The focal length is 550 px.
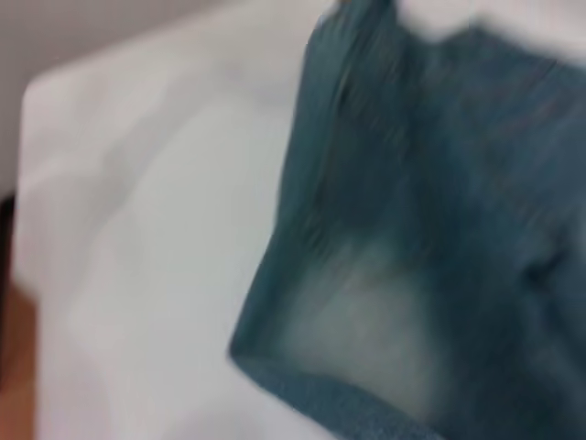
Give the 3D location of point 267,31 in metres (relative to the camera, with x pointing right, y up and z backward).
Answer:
(-0.043, 0.259, -0.762)

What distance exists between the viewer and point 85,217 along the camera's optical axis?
53.6 centimetres

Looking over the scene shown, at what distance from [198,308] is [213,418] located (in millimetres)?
94

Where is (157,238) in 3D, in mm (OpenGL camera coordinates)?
(-125, -15, -490)

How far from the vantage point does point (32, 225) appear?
1.789 feet

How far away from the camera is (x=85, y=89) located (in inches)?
29.72

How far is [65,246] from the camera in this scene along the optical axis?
0.51m

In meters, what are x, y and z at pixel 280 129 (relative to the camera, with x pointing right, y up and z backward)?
(-0.019, 0.096, -0.578)

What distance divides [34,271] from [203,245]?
0.510 ft

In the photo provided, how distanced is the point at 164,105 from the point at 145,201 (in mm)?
181

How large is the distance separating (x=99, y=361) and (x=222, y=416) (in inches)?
4.39

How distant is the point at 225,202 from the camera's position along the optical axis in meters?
0.51

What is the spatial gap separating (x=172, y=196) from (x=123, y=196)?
2.17 inches

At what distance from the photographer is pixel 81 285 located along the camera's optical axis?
1.527 ft

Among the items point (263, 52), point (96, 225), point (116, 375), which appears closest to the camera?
point (116, 375)

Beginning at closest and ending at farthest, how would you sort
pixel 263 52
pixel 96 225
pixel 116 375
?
pixel 116 375, pixel 96 225, pixel 263 52

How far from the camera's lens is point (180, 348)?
1.292 feet

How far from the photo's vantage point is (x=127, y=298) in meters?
0.44

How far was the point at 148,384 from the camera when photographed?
37.8 centimetres

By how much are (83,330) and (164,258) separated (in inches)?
3.28

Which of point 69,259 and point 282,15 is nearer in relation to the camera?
point 69,259

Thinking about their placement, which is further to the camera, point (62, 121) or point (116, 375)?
point (62, 121)

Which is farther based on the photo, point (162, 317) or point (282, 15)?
point (282, 15)
